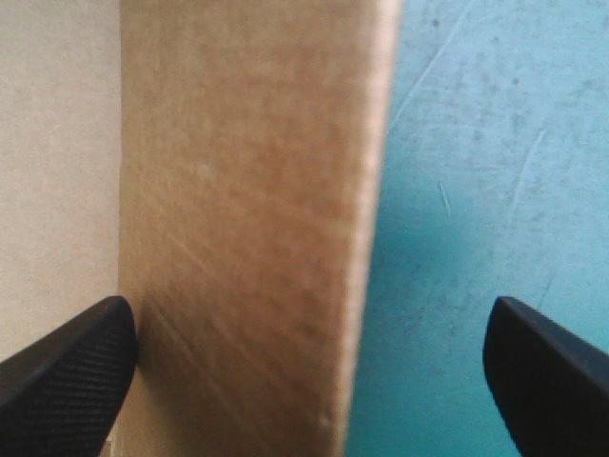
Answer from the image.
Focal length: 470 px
[request] Say whether the surface at (544,349) sits closer to the lens than the surface at (144,147) does. (yes/no)
[reply] Yes.
[request] If you stretched a string from the surface at (84,69) straight to the surface at (48,14), how long would it be in centimeters? Use a full sentence.
[reply] The distance separating the surface at (84,69) and the surface at (48,14) is roughly 2.0 centimeters.
[request] Are the camera and the surface at (238,154) separated by more than 4 centimeters? (yes/no)
[reply] Yes.
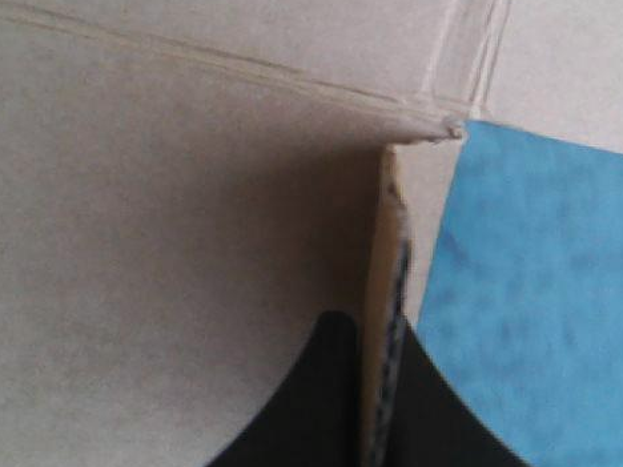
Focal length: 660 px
[request] If you stretched a string from the surface at (108,355) straight to the surface at (272,375), how long would it be in centimeters? Use a full sentence.
[reply] The distance separating the surface at (108,355) and the surface at (272,375) is roughly 3.5 centimeters.
[request] Are the camera and the surface at (573,72) separated by more than 30 centimeters? (yes/no)
[reply] No.
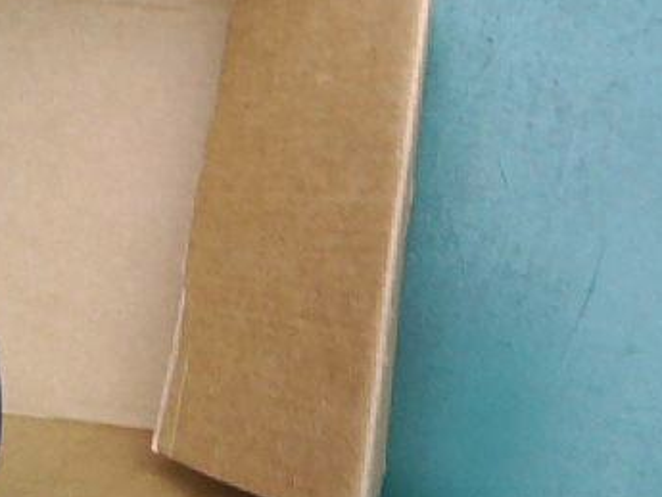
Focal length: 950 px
[request] If you stretched a string from the surface at (204,77) straight to the surface at (102,455), how long would it be in centimeters? Use a full sentence.
[reply] The distance separating the surface at (204,77) and the surface at (102,455) is roughly 14.8 centimeters.
[request] Are the camera and the surface at (187,8) separated by more than 50 centimeters? (yes/no)
[reply] No.
